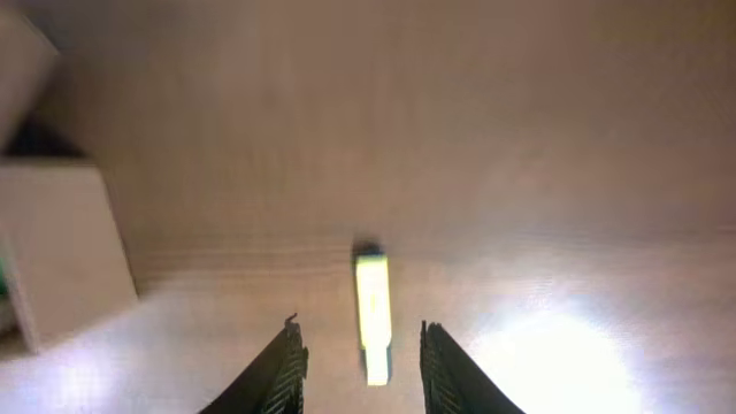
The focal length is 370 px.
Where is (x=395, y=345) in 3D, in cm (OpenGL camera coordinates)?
(2.8, -12.9, -34.4)

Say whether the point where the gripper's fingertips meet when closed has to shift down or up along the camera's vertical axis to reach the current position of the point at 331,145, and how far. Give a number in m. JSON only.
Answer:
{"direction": "up", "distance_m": 0.089}

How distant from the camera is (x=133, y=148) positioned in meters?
0.349

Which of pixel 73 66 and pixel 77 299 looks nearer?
pixel 77 299

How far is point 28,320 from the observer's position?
9.77 inches

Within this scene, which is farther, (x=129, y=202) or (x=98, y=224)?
(x=129, y=202)

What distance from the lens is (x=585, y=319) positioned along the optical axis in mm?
329

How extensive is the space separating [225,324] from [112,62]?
26.8 centimetres

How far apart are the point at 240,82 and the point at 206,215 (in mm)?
127

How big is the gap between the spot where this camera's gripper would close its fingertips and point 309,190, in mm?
254

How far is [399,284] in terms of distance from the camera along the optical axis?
1.112ft

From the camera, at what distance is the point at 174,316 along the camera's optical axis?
359mm

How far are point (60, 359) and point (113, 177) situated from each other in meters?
0.195

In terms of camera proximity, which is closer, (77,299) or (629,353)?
(77,299)

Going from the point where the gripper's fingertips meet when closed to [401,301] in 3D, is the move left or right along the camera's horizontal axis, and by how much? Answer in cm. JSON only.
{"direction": "right", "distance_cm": 3.4}

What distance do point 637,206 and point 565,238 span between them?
6.6cm

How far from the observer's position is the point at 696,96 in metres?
0.308

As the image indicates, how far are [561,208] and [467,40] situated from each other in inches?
6.55

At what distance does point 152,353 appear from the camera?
36.4 centimetres

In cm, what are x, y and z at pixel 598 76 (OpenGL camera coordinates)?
(19.8, 10.9, -31.2)

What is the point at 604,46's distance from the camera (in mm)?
310

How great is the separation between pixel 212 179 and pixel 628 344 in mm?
403

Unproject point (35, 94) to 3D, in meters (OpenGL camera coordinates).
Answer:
(-0.312, 0.105, -0.350)

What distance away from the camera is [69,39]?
347mm

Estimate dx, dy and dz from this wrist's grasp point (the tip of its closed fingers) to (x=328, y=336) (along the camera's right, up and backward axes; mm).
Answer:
(-34, -87, -253)
